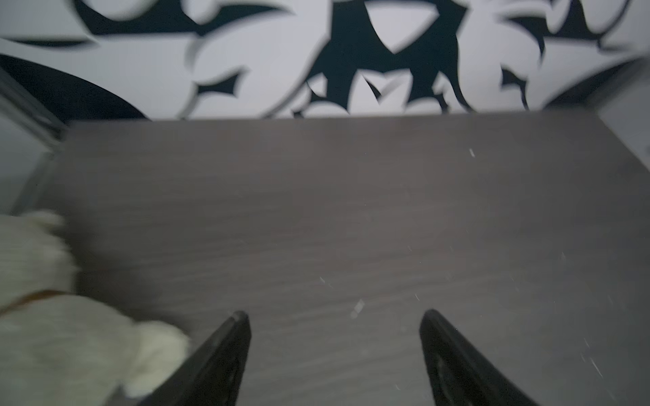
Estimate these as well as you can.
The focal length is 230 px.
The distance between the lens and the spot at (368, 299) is 31 cm.
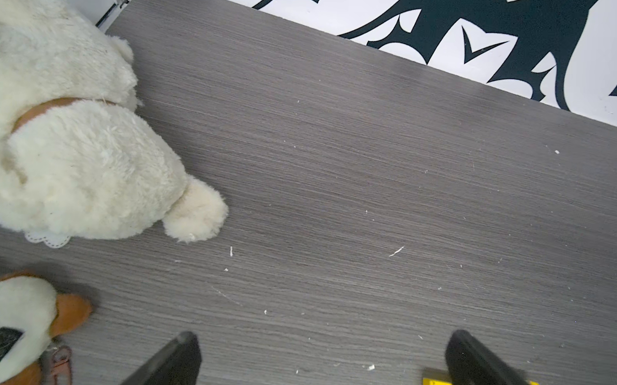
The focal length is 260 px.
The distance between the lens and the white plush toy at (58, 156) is 19 cm.
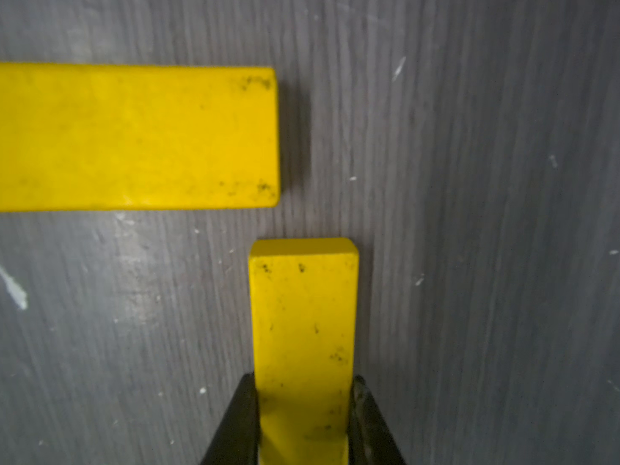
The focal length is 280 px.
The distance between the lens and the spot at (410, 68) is 8 cm.
